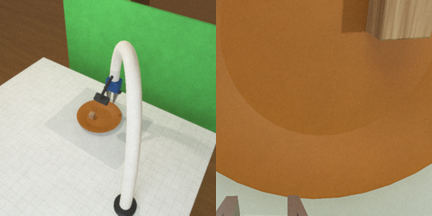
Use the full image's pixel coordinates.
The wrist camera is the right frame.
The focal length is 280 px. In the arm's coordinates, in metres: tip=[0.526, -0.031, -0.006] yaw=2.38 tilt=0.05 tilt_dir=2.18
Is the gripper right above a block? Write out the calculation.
Block: at (400, 19)
Where the gripper would land: (265, 109)
Error right in the picture ≈ 0.071 m
Error up in the picture ≈ 0.060 m
Picture right, in the arm's axes = (cos(yaw), sin(yaw)) = (cos(2.38), sin(2.38)) = (-0.724, 0.690)
Picture up, in the arm's axes = (-sin(yaw), cos(yaw)) = (-0.690, -0.724)
Move = error right × picture right + error up × picture up = 0.071 × (-0.724, 0.690) + 0.060 × (-0.690, -0.724) = (-0.093, 0.006) m
Target = tip + move = (0.526, -0.031) + (-0.093, 0.006) = (0.433, -0.025) m
Length of the move = √((-0.093)² + 0.006²) = 0.093 m
Lined up (within 0.02 m)? 0.093 ≥ 0.02, so no
